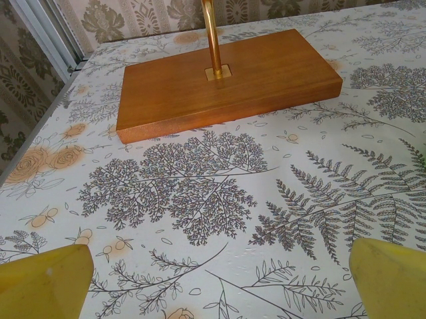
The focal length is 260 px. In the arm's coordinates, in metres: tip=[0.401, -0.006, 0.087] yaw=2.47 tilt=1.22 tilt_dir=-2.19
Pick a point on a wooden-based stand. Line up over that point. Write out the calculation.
Wooden-based stand: at (226, 79)
Going straight down, the gripper lands at: (237, 308)
Gap right in the picture ≈ 0.005 m (as if seen from straight overhead; perspective puts the point's pixel left of the landing spot)
Gap up in the picture ≈ 0.199 m
Picture right, in the arm's axes = (cos(yaw), sin(yaw)) = (cos(2.47), sin(2.47)) = (-0.783, 0.622)
Picture up, in the arm's axes = (-sin(yaw), cos(yaw)) = (-0.622, -0.783)
Move = gap right × picture right + gap up × picture up = 0.005 × (-0.783, 0.622) + 0.199 × (-0.622, -0.783) = (-0.128, -0.153) m
Target = tip + move = (0.401, -0.006) + (-0.128, -0.153) = (0.273, -0.159) m
Distance to move = √((-0.128)² + (-0.153)²) = 0.199 m
Lined up before the move (within 0.02 m)? 0.199 ≥ 0.02, so no
